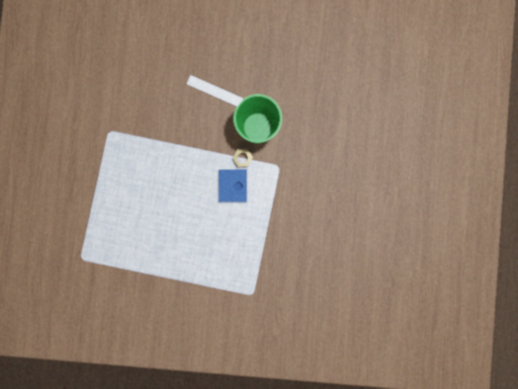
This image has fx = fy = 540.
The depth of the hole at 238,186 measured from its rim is 0.010 m.
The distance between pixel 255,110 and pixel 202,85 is 0.115 m.
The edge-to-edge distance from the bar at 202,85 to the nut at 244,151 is 0.083 m.
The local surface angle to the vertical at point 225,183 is 90 deg.
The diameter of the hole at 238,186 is 0.017 m.
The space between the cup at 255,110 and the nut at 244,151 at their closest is 0.016 m.
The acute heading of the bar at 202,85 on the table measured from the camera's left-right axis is 24 deg.
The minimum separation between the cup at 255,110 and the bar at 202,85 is 0.024 m.
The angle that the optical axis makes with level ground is 88 deg.
